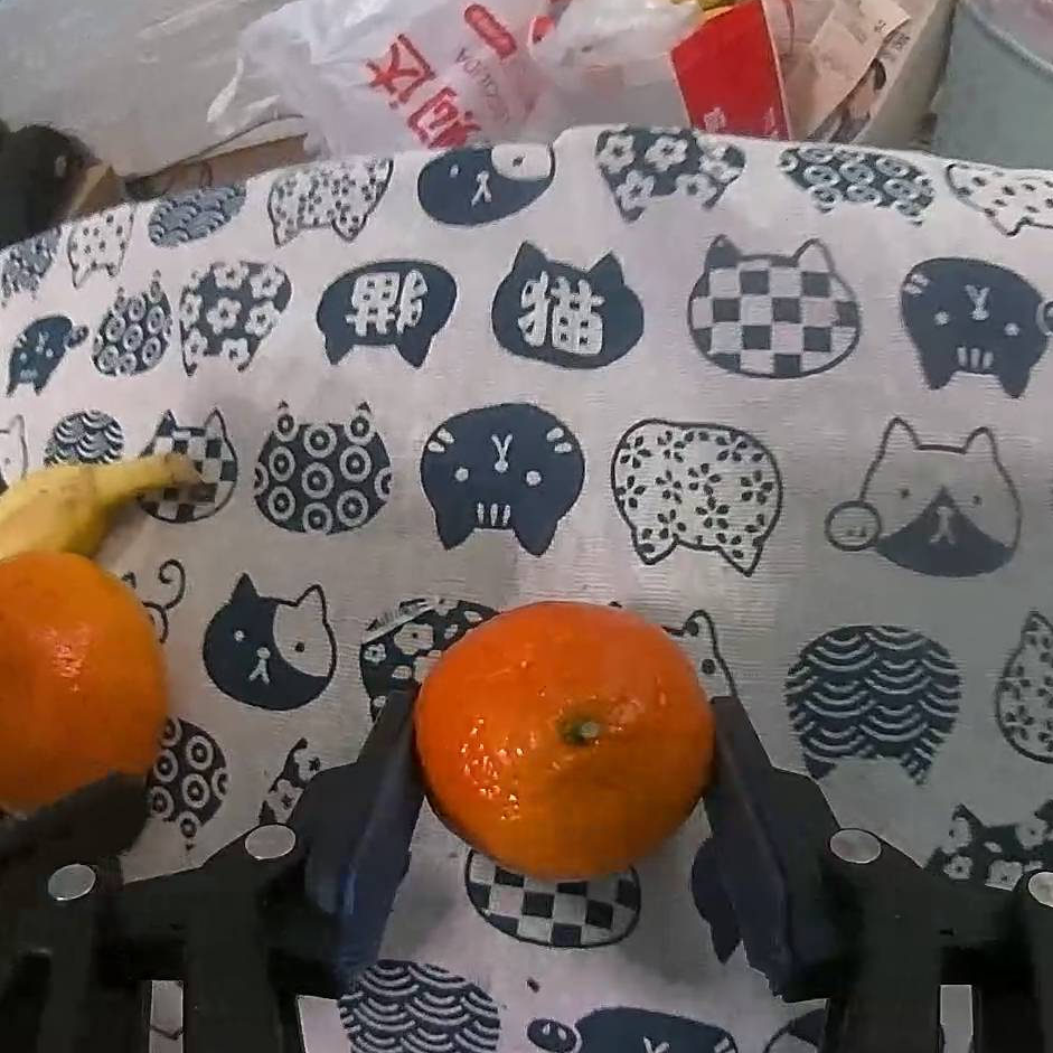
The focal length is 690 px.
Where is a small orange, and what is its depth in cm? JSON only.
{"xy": [563, 724], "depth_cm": 9.1}
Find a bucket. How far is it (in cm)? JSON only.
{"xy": [1011, 107], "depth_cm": 35.7}
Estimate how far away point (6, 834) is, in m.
0.08
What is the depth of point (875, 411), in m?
0.15
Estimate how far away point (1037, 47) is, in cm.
29.9
